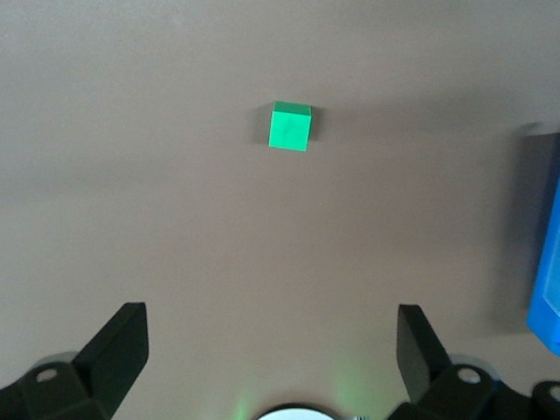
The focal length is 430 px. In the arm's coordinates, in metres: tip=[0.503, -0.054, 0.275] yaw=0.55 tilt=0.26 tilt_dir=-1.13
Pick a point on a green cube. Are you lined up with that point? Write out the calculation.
Green cube: pixel (290, 126)
Spot straight below the gripper: (295, 146)
Gap right in the image ≈ -0.004 m
Gap up in the image ≈ 0.019 m
Image right, in the arm's axes = (cos(yaw), sin(yaw)) = (cos(0.55), sin(0.55)) = (0.853, 0.523)
Image up, in the arm's axes = (-sin(yaw), cos(yaw)) = (-0.523, 0.853)
Move = gap right × image right + gap up × image up = -0.004 × (0.853, 0.523) + 0.019 × (-0.523, 0.853) = (-0.013, 0.014) m
Target = tip + move = (0.503, -0.054) + (-0.013, 0.014) = (0.490, -0.040) m
Length of the move = √((-0.013)² + 0.014²) = 0.019 m
Lined up (within 0.02 m)? 0.019 < 0.02, so yes
